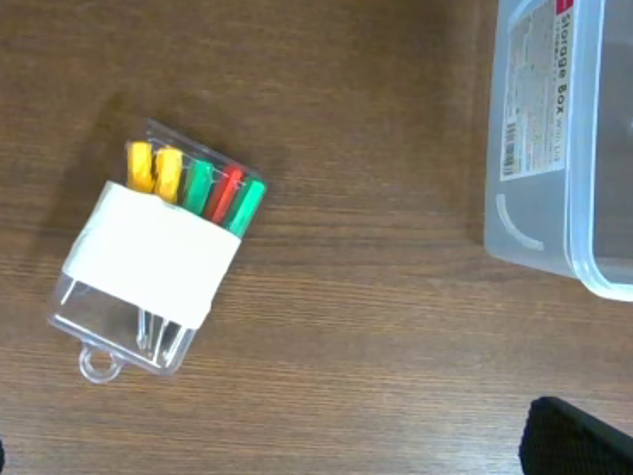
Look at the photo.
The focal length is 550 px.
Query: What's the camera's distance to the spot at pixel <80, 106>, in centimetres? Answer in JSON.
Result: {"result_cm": 27.5}
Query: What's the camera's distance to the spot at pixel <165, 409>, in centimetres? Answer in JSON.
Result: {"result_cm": 28.5}
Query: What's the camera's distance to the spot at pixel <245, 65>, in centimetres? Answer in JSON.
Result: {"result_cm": 29.1}
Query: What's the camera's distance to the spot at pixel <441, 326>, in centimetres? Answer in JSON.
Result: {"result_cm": 31.2}
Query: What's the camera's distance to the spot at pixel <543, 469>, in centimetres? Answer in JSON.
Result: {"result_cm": 9.4}
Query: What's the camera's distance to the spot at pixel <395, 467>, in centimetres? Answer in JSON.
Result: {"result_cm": 30.9}
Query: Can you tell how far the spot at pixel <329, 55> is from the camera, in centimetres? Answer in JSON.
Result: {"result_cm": 29.9}
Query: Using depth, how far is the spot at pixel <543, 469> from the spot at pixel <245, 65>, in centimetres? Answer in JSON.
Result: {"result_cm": 24.7}
